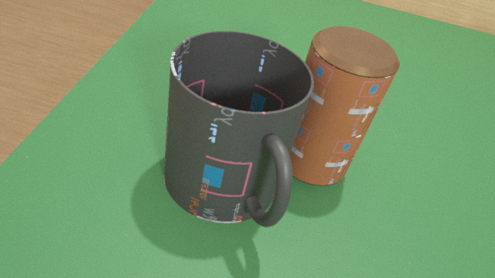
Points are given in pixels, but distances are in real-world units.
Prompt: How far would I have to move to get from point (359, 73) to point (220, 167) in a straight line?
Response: 11 cm.

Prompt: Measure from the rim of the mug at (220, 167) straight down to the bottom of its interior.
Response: 10 cm.

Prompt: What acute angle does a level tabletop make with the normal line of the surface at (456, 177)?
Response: 90 degrees.

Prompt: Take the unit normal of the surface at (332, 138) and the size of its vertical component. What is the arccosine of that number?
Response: 90 degrees.

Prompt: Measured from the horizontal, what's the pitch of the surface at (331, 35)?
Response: 0 degrees.

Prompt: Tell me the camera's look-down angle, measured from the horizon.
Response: 42 degrees.

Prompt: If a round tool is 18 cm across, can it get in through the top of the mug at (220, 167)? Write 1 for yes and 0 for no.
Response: 0

